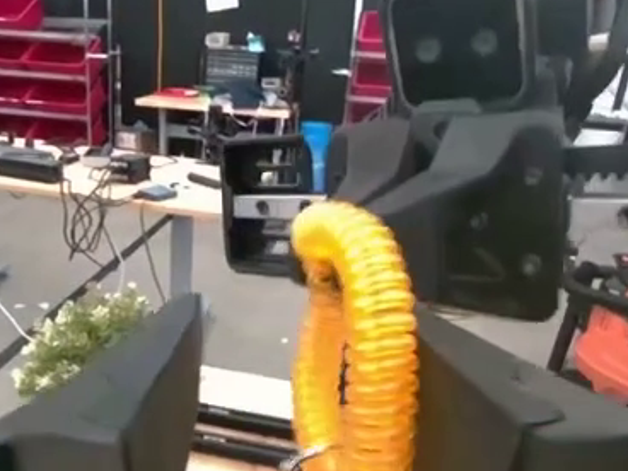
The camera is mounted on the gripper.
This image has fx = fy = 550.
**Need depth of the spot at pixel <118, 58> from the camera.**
Roughly 493.8 centimeters.

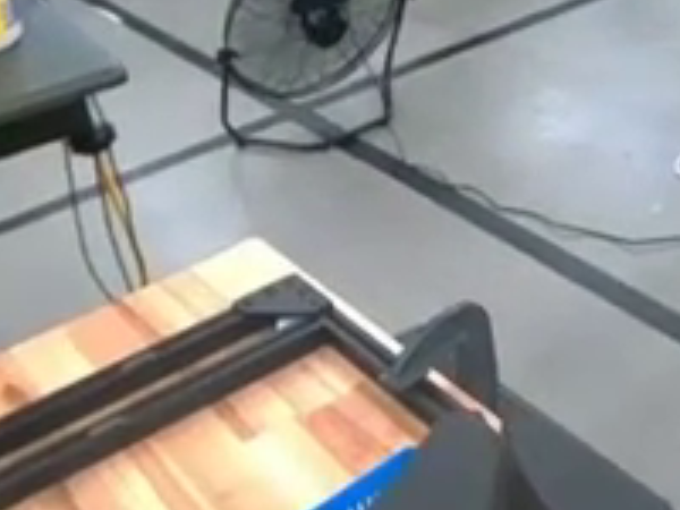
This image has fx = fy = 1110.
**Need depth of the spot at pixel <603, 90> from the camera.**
Roughly 317.5 centimeters.

